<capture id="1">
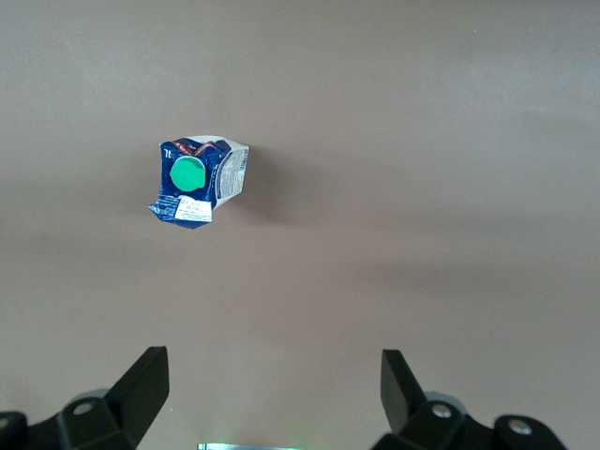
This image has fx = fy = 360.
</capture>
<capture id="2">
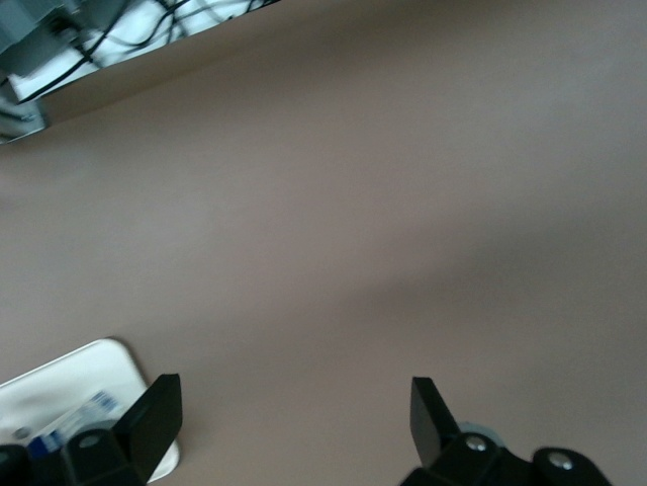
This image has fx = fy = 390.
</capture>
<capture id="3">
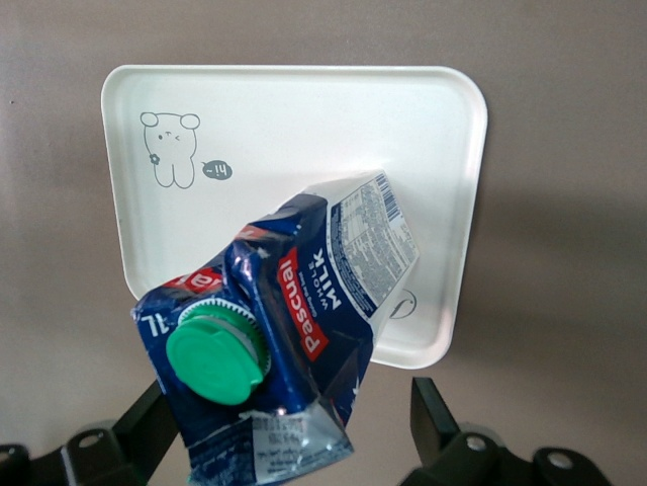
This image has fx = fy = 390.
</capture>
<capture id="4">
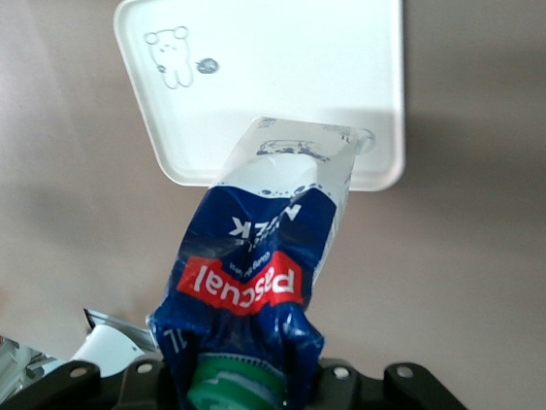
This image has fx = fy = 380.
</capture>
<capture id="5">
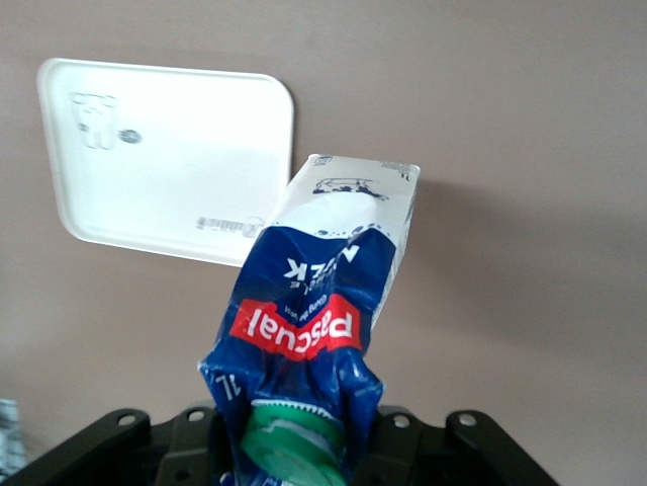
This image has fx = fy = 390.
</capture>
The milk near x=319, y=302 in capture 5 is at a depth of 4.9 in.
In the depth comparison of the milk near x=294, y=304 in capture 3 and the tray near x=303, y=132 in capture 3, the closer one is the milk.
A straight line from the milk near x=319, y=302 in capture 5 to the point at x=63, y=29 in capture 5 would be 20.0 in long.
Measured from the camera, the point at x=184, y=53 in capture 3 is 12.0 in away.
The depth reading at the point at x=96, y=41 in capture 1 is 19.4 in.
